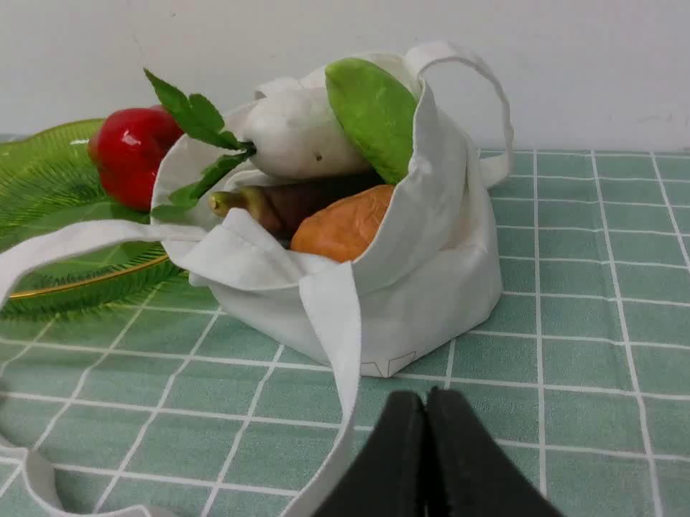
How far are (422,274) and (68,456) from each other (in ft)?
0.615

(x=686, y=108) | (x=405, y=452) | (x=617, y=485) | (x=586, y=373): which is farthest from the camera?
(x=686, y=108)

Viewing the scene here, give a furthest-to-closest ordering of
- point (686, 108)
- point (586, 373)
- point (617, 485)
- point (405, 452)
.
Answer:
point (686, 108), point (586, 373), point (617, 485), point (405, 452)

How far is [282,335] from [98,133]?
22.0cm

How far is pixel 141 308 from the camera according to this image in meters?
0.404

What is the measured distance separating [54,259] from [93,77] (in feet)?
1.206

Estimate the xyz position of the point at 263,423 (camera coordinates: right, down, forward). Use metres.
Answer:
(-0.040, 0.081, 0.324)

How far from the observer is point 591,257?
17.03 inches

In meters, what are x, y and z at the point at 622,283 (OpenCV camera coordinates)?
(0.177, 0.016, 0.407)

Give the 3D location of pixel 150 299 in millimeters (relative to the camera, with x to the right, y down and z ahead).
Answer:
(-119, 25, 410)

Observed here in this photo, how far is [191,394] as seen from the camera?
34.2 cm

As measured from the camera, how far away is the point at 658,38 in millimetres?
500

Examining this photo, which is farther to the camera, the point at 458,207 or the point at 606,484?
the point at 458,207

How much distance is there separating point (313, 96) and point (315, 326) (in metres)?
0.183

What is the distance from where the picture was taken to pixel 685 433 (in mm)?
307

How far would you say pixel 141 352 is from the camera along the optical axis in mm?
370

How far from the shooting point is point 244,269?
0.288 m

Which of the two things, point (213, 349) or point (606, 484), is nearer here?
point (606, 484)

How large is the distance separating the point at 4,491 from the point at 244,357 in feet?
0.407

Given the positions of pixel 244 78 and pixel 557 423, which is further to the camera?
pixel 244 78

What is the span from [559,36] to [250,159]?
0.927ft

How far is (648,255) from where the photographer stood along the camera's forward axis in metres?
0.430

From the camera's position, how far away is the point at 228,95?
614mm
